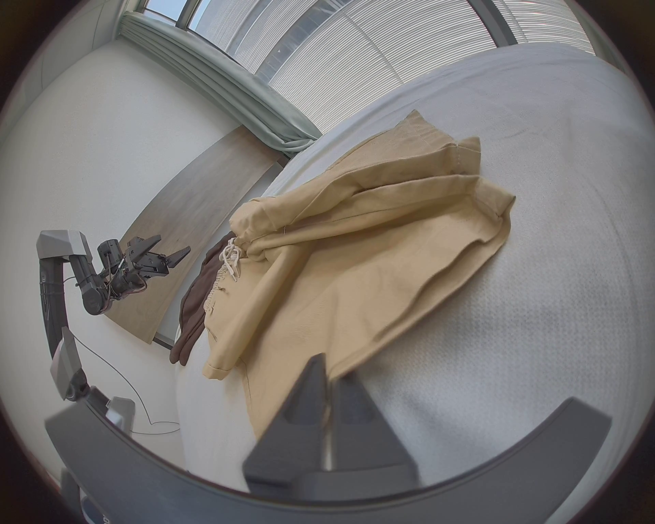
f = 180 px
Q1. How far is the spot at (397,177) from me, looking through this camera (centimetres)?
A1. roughly 10.3 cm

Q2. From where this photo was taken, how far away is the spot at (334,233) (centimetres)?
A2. roughly 13.8 cm

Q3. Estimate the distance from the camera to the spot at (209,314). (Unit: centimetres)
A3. roughly 29.4 cm

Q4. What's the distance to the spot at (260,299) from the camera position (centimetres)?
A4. roughly 15.6 cm

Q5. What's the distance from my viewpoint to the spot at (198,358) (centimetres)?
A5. roughly 27.6 cm

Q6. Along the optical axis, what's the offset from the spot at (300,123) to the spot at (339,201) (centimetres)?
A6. roughly -87.7 cm

